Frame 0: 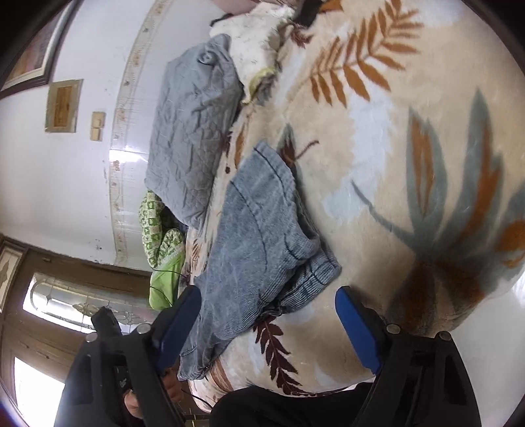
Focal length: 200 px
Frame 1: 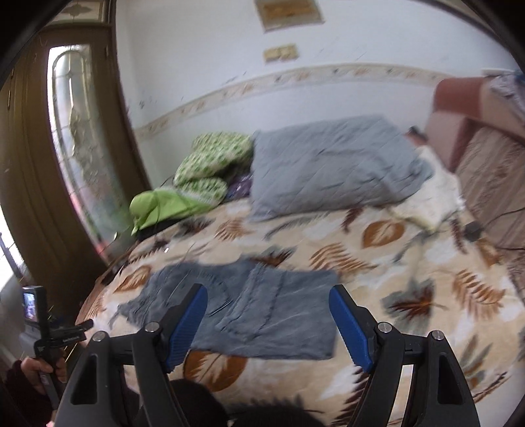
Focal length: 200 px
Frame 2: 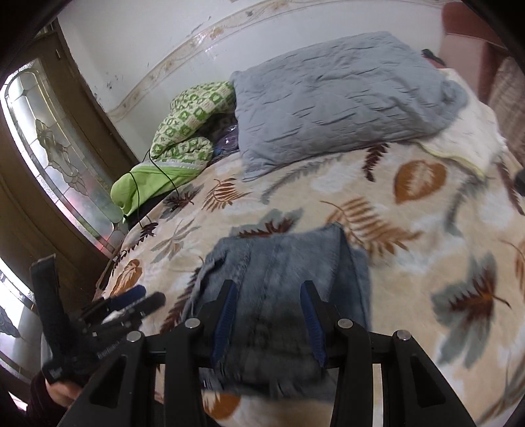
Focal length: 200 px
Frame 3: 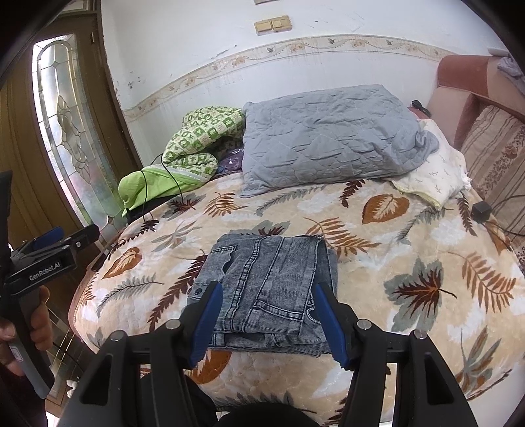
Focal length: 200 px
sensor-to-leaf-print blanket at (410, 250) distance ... 0.293 meters
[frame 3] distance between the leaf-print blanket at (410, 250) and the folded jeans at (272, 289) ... 0.254 meters
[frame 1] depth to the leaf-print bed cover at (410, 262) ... 0.346 meters
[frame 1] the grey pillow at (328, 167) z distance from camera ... 0.612 meters
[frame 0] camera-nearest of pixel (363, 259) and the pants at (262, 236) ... pixel (363, 259)
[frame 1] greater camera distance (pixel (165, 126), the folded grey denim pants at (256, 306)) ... pixel (165, 126)
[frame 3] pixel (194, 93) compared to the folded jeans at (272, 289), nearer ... the folded jeans at (272, 289)
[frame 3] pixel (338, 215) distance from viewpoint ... 0.472 meters
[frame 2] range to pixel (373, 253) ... 0.251 meters
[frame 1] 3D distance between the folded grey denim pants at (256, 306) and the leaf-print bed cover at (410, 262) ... 0.334 meters
